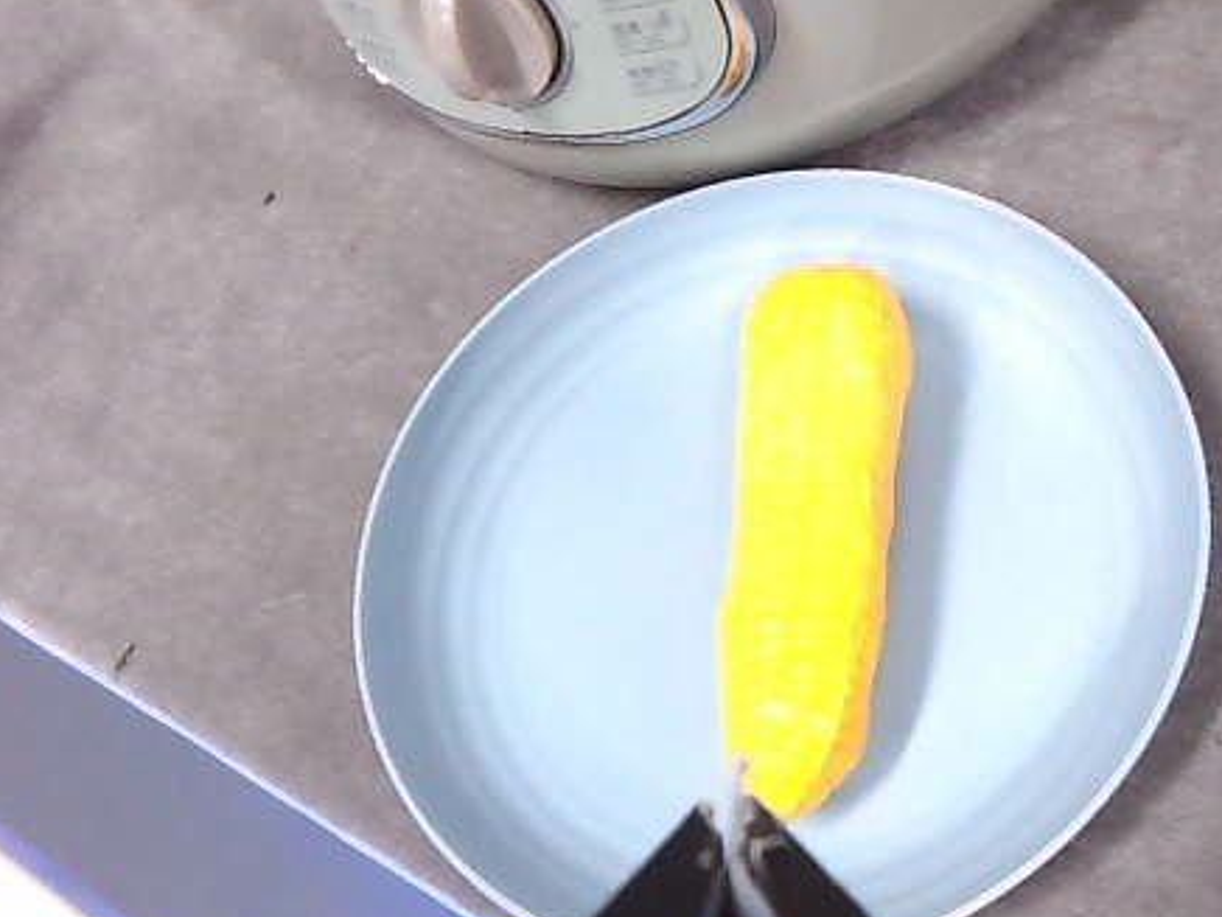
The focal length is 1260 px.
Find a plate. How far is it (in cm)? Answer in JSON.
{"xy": [511, 567], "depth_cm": 32.6}
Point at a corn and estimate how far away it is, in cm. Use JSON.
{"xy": [817, 531], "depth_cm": 27.3}
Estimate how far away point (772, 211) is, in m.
0.331
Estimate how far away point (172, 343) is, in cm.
40.0
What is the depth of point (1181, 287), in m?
0.312
